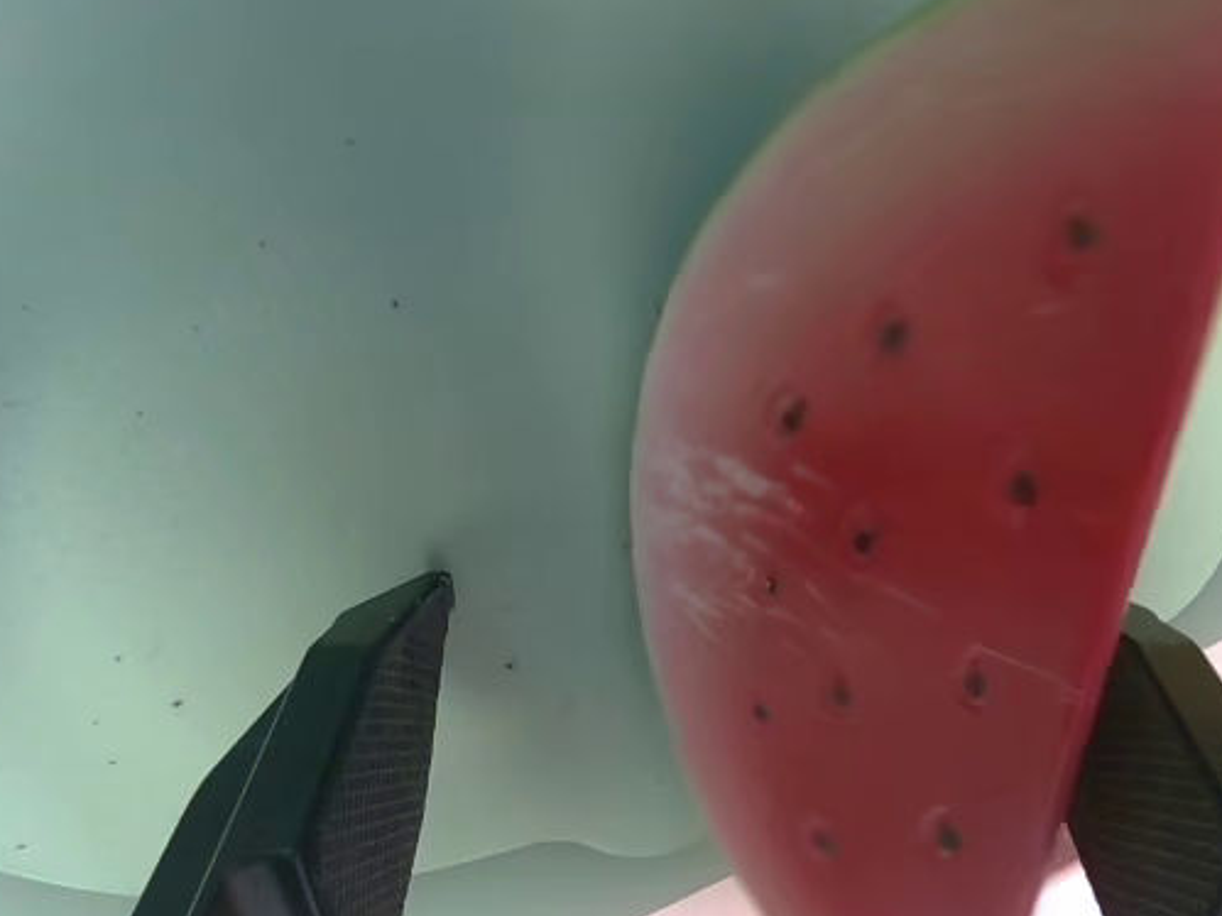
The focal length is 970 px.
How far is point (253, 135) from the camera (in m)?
0.105
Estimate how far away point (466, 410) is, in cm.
12.5
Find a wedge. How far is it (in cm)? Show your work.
Location: (890, 451)
Edges: (654, 350), (1157, 506)
Size in pixels = sqrt((1157 - 654)^2 + (506 - 350)^2) = 527 px
Physical size: about 5.4 cm
Depth = focal length * physical size / size in pixels = 970 * 5.4 / 527 = 9.9 cm
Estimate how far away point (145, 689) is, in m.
0.127
